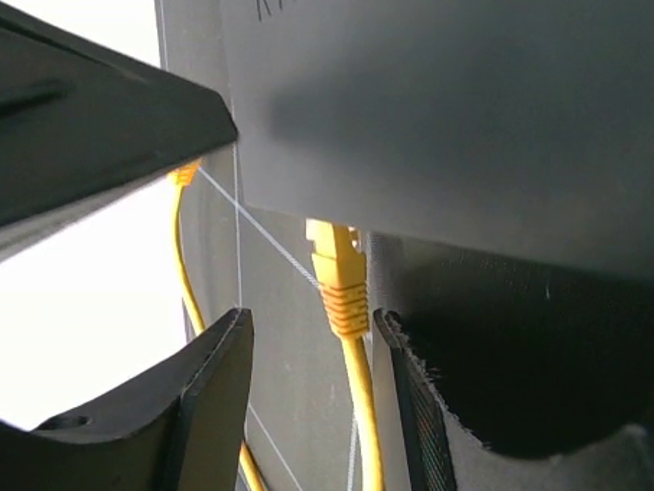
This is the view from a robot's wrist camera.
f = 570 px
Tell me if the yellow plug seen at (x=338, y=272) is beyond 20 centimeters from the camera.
no
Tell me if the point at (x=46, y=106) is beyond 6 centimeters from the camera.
yes
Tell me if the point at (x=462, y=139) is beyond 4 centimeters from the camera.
yes
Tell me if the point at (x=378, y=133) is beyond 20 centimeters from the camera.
no
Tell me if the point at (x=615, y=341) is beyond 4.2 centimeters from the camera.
yes
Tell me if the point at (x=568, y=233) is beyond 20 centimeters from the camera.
no
